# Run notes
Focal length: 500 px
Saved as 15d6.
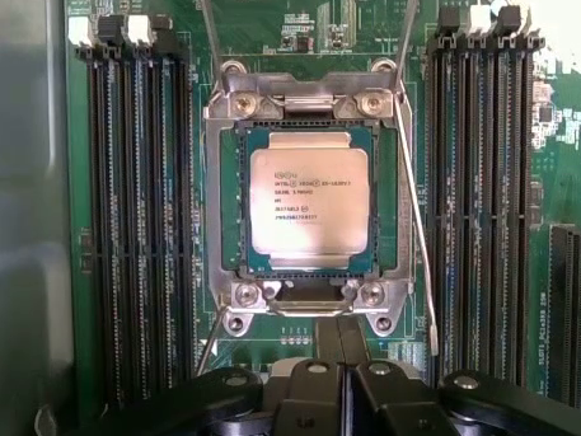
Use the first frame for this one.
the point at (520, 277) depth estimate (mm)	185
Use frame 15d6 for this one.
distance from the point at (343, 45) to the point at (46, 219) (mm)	124
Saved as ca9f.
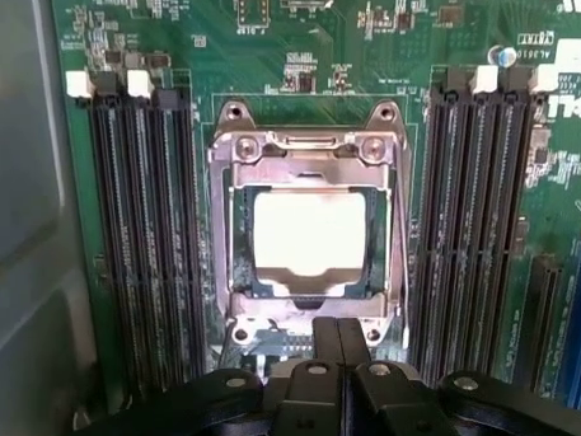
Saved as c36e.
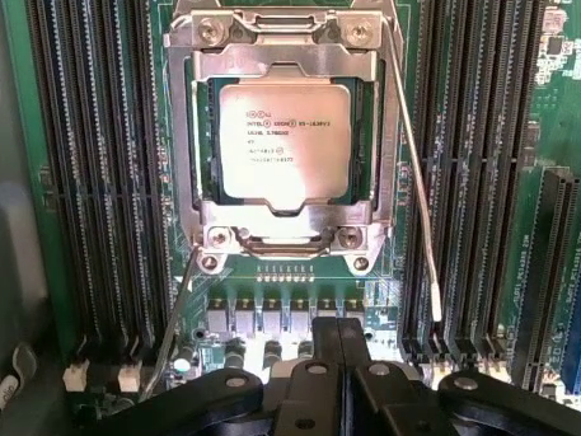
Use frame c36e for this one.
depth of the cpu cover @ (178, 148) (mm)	169
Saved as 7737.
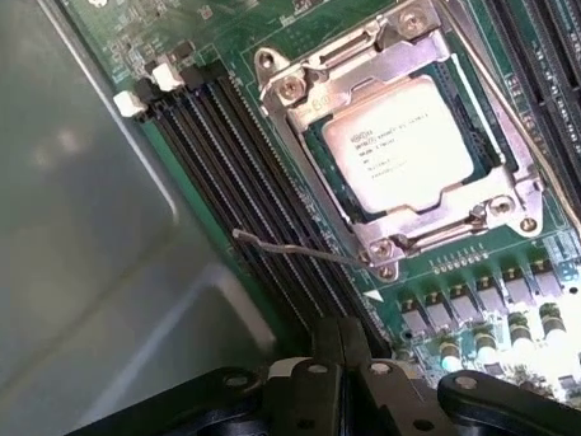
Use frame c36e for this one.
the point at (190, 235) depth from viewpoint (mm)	181
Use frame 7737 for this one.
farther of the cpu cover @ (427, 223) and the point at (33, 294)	cpu cover @ (427, 223)
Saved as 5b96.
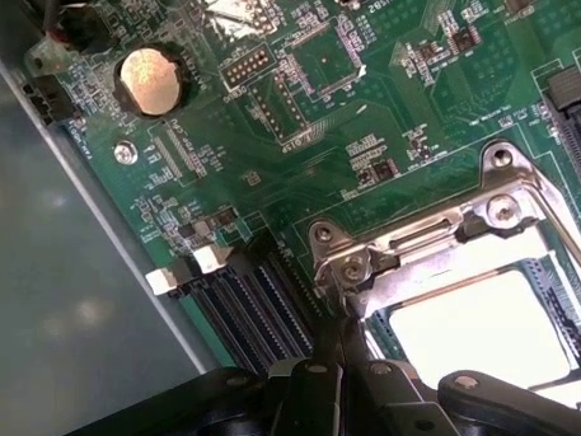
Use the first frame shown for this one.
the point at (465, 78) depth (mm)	176
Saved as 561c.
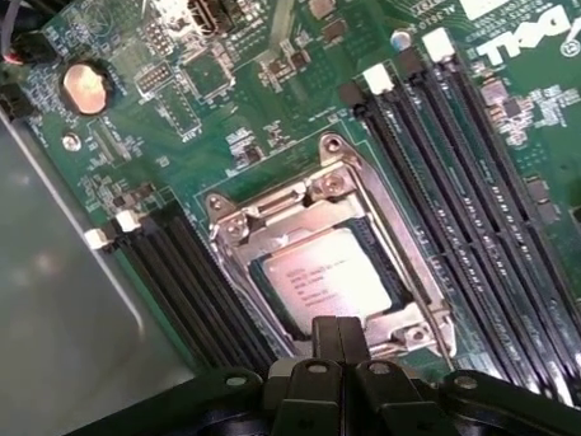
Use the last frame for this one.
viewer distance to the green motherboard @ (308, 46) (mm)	171
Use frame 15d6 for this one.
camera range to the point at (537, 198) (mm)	184
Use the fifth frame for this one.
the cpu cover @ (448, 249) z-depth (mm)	139
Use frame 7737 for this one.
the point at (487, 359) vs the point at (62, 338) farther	point at (487, 359)
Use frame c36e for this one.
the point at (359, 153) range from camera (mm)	167
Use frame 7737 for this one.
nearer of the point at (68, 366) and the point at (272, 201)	point at (68, 366)
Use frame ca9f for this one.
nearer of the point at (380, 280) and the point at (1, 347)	point at (1, 347)
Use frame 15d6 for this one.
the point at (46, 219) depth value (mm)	177
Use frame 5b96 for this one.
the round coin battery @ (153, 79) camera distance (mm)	145
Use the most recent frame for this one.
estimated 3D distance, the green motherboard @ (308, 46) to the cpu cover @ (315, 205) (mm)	57
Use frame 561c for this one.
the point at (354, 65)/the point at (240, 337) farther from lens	point at (240, 337)
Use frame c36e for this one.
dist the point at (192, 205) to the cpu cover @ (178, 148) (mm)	21
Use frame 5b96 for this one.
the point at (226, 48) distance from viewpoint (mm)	141
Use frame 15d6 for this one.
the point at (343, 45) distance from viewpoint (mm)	180
